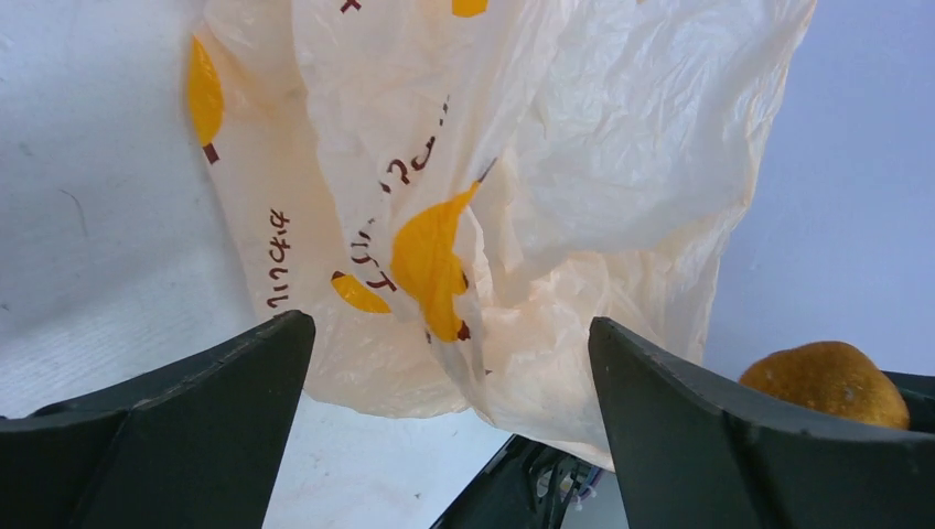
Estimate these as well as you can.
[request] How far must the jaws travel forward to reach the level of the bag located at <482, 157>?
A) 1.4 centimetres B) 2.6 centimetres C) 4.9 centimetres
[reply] B
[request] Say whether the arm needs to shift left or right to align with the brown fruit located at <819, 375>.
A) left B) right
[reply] B
